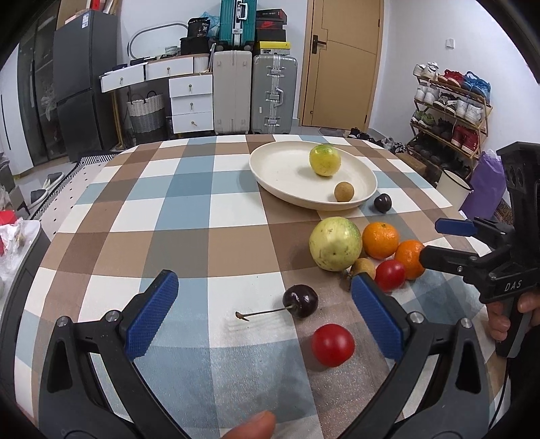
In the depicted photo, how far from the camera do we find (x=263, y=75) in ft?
4.488

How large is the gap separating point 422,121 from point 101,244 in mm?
1960

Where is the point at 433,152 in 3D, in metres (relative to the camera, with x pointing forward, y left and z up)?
(1.243, -1.394, 0.491)

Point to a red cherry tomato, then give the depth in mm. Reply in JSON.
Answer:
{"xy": [332, 344], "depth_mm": 109}

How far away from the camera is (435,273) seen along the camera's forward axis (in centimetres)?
17.8

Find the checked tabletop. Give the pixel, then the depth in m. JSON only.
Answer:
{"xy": [189, 216], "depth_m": 0.239}

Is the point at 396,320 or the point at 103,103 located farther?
the point at 103,103

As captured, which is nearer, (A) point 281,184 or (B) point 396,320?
(B) point 396,320

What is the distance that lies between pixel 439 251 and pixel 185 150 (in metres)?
0.438

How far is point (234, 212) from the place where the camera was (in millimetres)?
249

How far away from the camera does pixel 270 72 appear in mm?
1356

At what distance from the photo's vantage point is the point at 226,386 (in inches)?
4.08

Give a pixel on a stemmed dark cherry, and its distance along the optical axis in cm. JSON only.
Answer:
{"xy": [299, 301], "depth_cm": 14.2}

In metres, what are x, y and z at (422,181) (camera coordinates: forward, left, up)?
(0.361, -0.350, 0.067)

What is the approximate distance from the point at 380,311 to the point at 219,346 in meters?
0.116

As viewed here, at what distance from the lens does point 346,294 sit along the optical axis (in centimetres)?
16.7

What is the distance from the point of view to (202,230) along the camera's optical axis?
0.730 ft

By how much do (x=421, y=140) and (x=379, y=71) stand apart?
4.085 feet

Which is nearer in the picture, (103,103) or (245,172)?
(245,172)

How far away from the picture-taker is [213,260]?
19.2 centimetres
